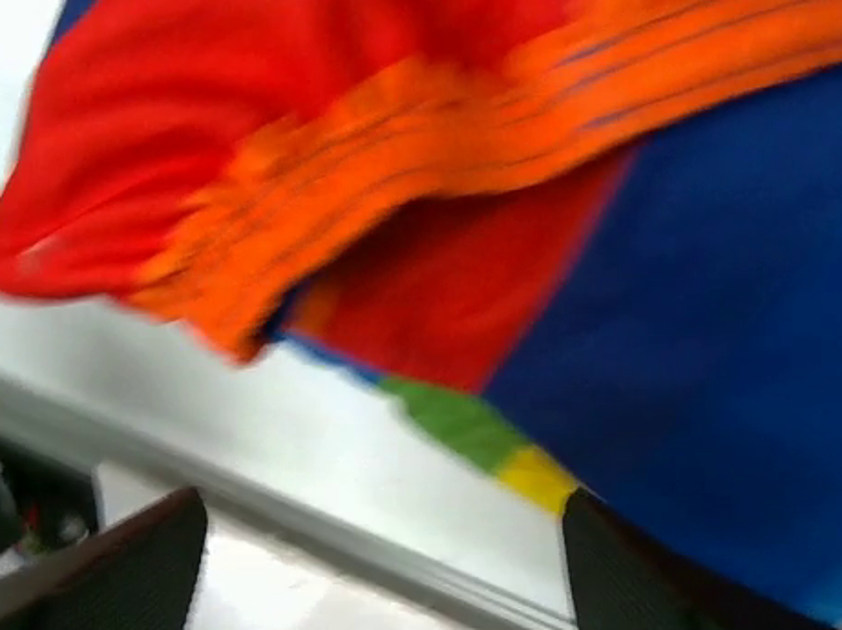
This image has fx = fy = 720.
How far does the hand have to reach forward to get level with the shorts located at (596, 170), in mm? Approx. 121 millimeters.
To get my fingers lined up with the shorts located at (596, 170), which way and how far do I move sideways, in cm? Right 6.3 centimeters.
